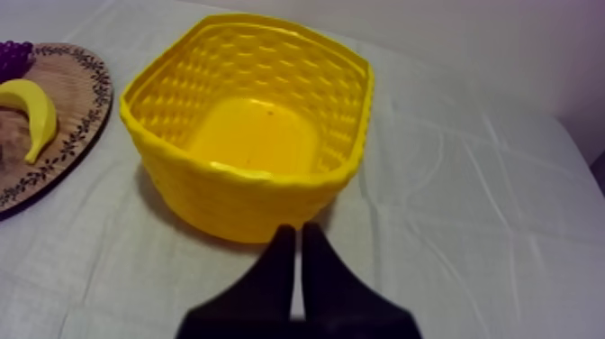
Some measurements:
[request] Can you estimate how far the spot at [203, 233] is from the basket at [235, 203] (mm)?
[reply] Estimated: 79 mm.
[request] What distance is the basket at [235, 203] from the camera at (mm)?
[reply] Its depth is about 219 mm.
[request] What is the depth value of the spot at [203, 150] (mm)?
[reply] Maybe 337 mm.
